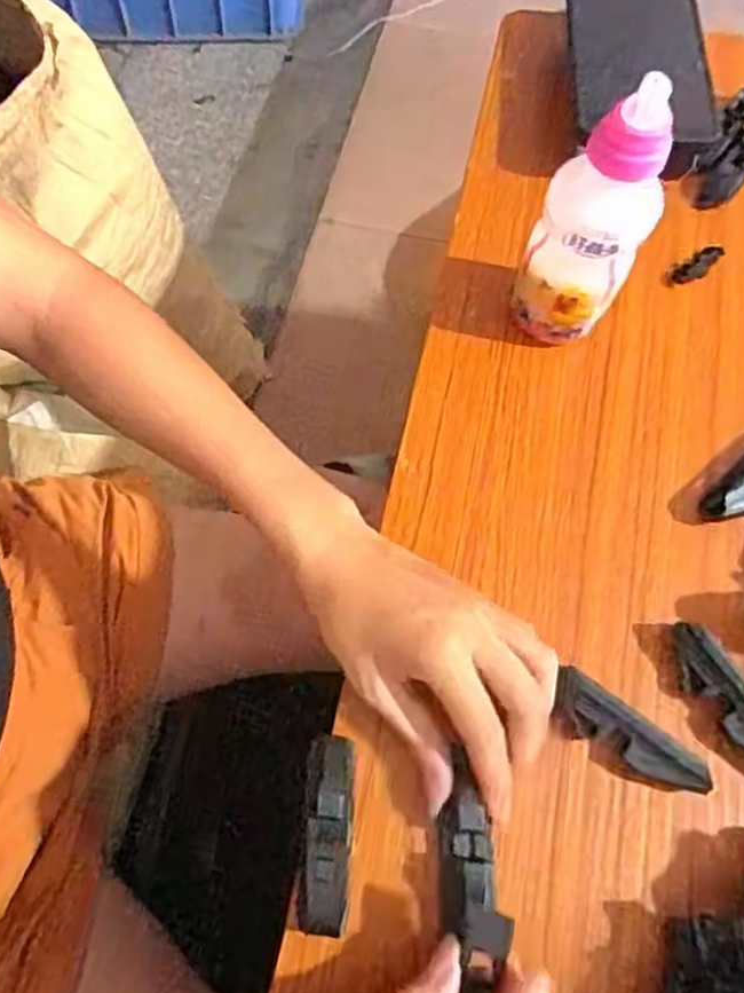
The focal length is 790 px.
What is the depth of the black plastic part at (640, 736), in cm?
33.9
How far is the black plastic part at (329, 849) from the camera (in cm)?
33.0
